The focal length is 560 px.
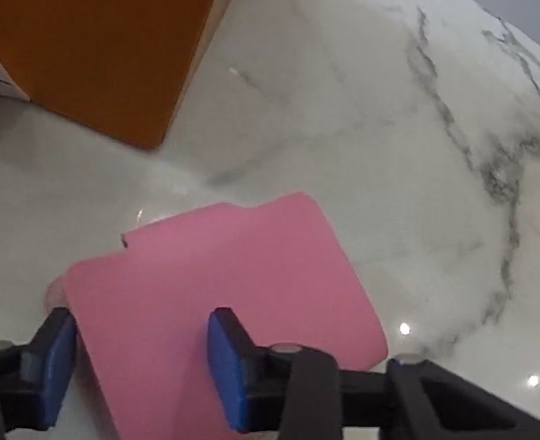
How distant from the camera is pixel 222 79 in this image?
0.273m

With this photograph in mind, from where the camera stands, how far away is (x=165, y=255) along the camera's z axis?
16.2cm

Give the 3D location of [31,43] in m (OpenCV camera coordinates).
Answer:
(-0.089, -0.068, 0.194)

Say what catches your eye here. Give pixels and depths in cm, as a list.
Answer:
- white marble bench (417, 135): 31.0 cm
- flat pink wallet (229, 279): 16.6 cm

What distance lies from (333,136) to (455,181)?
0.253ft

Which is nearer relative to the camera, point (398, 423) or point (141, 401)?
point (398, 423)

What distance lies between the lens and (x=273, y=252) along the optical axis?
17.6cm

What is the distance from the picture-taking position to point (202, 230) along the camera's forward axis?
0.171m

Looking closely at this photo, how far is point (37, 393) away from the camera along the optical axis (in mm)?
91

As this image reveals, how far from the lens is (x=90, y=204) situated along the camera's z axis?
0.205 m

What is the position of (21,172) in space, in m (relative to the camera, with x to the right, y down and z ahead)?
(-0.094, -0.018, 0.201)

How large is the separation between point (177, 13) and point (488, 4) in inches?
57.12

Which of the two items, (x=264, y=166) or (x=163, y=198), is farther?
(x=264, y=166)

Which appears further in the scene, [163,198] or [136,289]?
[163,198]

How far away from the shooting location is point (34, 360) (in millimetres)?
97

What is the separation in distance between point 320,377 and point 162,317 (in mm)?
70

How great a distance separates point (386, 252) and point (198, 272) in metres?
0.115

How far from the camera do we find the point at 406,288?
0.245 meters
